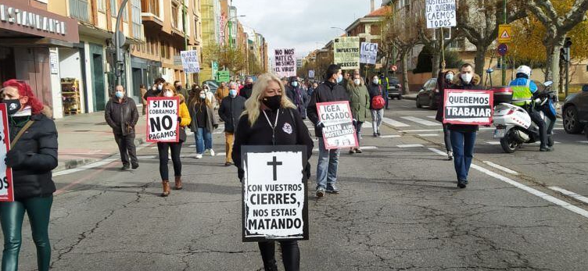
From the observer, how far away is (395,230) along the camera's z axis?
21.0 ft

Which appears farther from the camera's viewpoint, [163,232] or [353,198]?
[353,198]

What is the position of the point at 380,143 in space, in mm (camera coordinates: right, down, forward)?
(2159, 199, 15378)

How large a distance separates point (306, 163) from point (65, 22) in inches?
815

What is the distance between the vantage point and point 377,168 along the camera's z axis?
11.1m

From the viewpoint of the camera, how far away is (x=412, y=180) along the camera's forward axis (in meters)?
9.73

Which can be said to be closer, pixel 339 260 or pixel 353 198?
pixel 339 260

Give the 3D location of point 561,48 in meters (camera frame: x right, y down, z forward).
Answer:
(13.30, -4.34, 30.79)

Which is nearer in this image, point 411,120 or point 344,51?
point 411,120

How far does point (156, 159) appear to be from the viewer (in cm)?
1389

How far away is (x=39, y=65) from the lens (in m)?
25.1

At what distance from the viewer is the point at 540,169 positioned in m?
10.4

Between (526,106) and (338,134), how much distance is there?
559 cm

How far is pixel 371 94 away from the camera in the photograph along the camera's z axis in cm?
1818

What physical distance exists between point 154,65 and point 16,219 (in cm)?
4299

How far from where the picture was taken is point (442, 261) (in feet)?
17.2

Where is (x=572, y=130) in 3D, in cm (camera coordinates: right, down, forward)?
(728, -12, 1613)

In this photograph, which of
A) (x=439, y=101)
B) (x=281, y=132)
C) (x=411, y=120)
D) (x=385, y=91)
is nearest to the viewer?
(x=281, y=132)

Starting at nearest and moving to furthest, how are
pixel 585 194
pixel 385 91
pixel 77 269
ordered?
pixel 77 269
pixel 585 194
pixel 385 91

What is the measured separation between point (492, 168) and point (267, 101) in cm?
725

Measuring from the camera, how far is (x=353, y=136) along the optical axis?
908cm

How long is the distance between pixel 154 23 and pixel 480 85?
109ft

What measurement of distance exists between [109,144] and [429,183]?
10259mm
